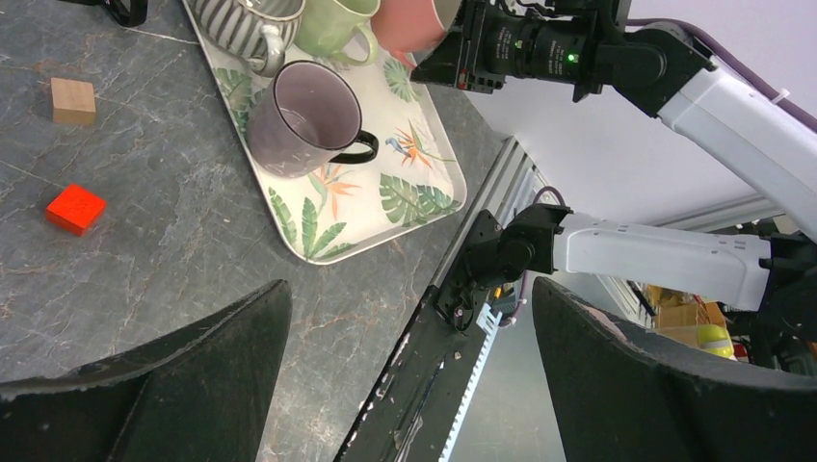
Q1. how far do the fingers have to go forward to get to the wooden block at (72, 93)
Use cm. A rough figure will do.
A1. 20cm

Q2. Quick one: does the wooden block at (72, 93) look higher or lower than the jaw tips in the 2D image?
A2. higher

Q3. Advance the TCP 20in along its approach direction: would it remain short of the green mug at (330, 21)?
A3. no

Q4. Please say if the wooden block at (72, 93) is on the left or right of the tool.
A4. left

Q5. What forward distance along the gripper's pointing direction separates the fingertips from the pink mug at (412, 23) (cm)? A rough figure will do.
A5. 40cm

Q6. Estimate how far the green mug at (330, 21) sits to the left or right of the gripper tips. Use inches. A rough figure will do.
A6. left 3in

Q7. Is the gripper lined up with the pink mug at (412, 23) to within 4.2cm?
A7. no

